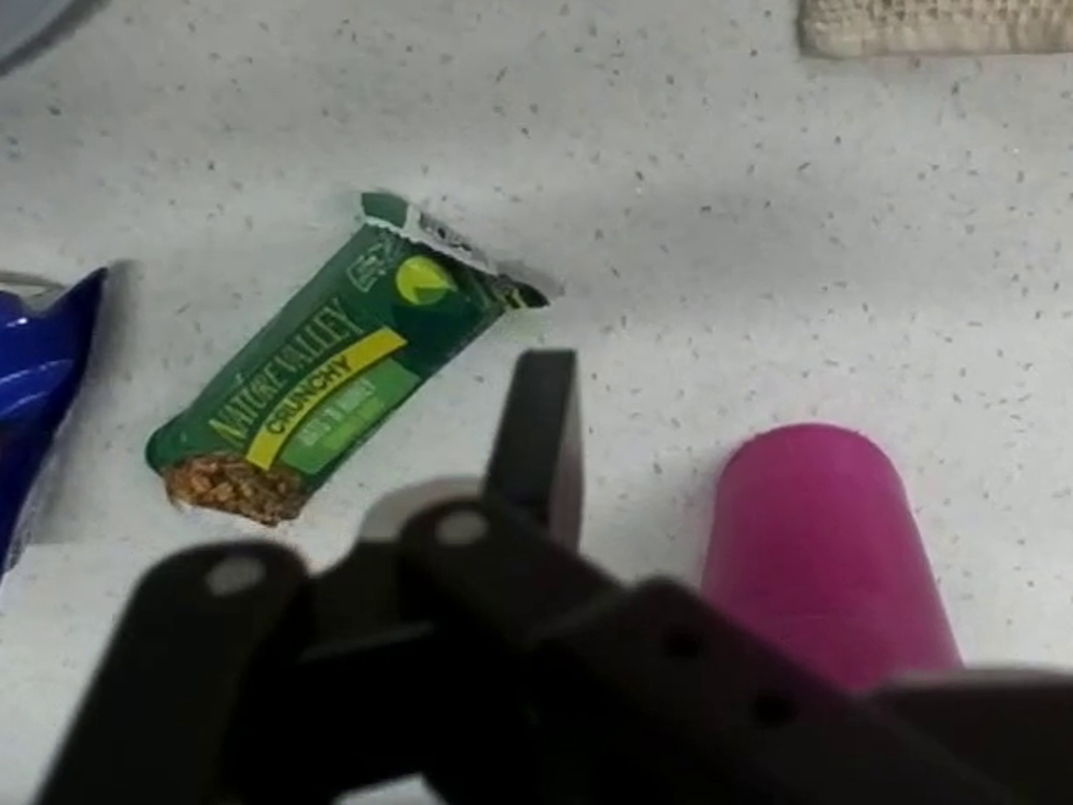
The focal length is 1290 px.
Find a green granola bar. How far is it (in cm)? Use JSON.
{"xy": [404, 295], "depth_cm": 33.6}
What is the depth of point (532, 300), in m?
0.356
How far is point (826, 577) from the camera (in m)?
0.305
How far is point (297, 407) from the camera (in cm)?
34.5
